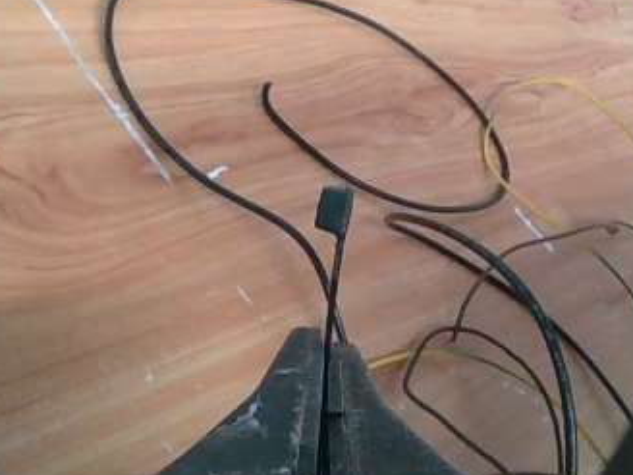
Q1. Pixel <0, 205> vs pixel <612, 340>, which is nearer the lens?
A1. Pixel <0, 205>.

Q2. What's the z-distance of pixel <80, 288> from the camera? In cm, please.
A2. ~20.3 centimetres.

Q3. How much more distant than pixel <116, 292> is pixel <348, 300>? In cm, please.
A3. ~4.6 centimetres.

